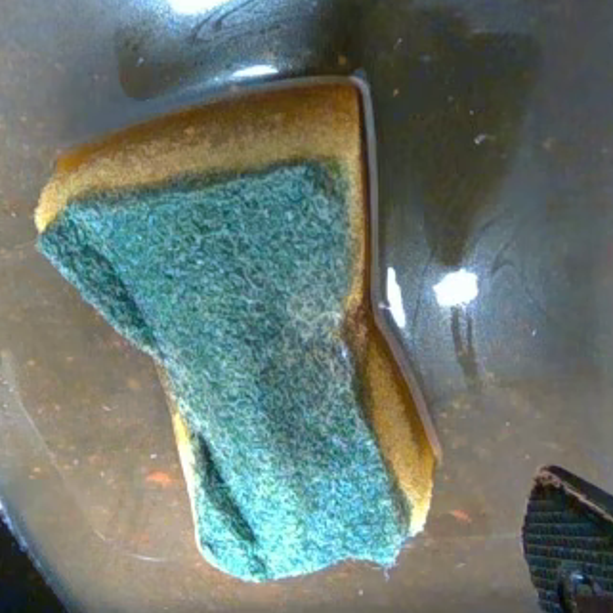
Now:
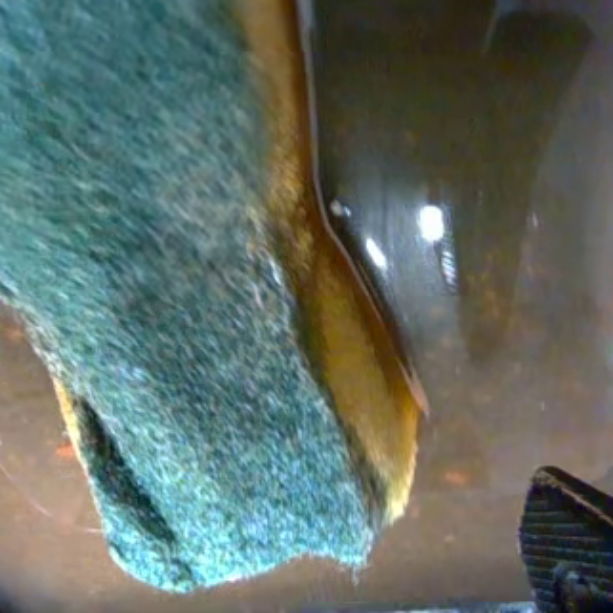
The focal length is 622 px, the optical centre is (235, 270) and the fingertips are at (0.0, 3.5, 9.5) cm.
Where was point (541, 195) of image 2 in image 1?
[526, 305]
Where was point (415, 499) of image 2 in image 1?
[429, 527]
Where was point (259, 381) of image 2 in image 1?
[328, 425]
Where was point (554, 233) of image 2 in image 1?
[537, 333]
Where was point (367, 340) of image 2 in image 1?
[400, 401]
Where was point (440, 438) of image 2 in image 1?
[449, 479]
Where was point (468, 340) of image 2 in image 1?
[472, 406]
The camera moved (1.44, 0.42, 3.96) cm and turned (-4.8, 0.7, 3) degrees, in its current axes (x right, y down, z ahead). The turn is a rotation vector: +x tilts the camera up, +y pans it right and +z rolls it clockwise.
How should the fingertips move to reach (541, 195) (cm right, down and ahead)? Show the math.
Same point in image 1: (526, 305)
Lens distortion: small
Without the rotation = (526, 305) rotated by (4.8, -0.7, -3) degrees = (517, 238)
Shift in y = 238 - 195 = 43 px
Pixels from centre = 238 - 270 = -32 px
Depth = (focal length * move down - pixels from centre * move ahead) / shift = (622 * 0.42 - (-32) * 3.96) / 43 = (261.24 - (-126.72)) / 43 = 387.96 / 43 = 9.0 cm
Right of the camera = (x - centre x) * depth / focal length = (541 - 235) * 9.0 / 622 = 4.4 cm
Down from the camera = (y - centre y) * depth / focal length = (195 - 270) * 9.0 / 622 = -1.1 cm
Offset = (right, down, depth) - fingertips = (4.4, -1.1, 9.0) - (0.0, 3.5, 9.5) = (4.4, -4.6, -0.5) cm
Between the fingers? no
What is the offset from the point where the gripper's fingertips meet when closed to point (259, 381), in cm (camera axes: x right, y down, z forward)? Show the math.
Same point in image 1: (328, 425)
Lens distortion: small
Without the rotation = (328, 425) rotated by (4.8, -0.7, -3) degrees = (325, 366)
Shift in x = 325 - 259 = 66 px
Pixels from centre = 325 - 235 = 90 px
Depth = (focal length * move right - pixels from centre * move ahead) / shift = (622 * 1.44 - 90 * 3.96) / 66 = (895.68 - 356.4) / 66 = 539.28 / 66 = 8.2 cm
Right of the camera = (x - centre x) * depth / focal length = (259 - 235) * 8.2 / 622 = 0.3 cm
Down from the camera = (y - centre y) * depth / focal length = (381 - 270) * 8.2 / 622 = 1.5 cm
Offset = (right, down, depth) - fingertips = (0.3, 1.5, 8.2) - (0.0, 3.5, 9.5) = (0.3, -2.0, -1.3) cm
Between the fingers? no
